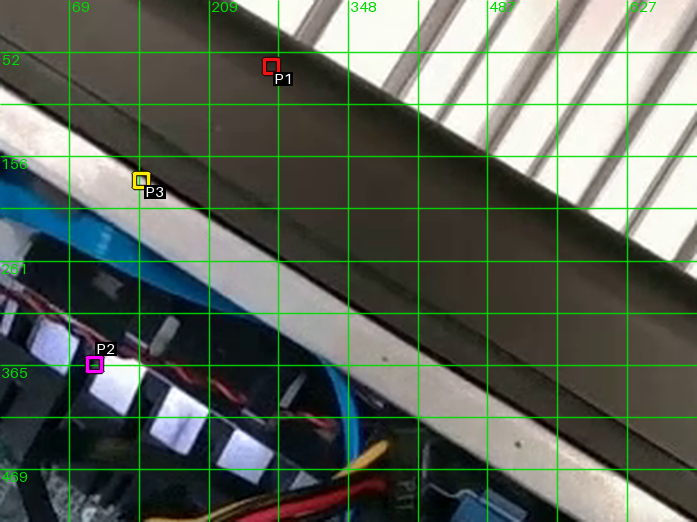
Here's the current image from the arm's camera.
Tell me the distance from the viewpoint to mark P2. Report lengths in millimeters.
244 millimetres
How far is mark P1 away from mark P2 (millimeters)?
113 millimetres
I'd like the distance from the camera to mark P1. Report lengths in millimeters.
170 millimetres
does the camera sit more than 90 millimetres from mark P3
Yes
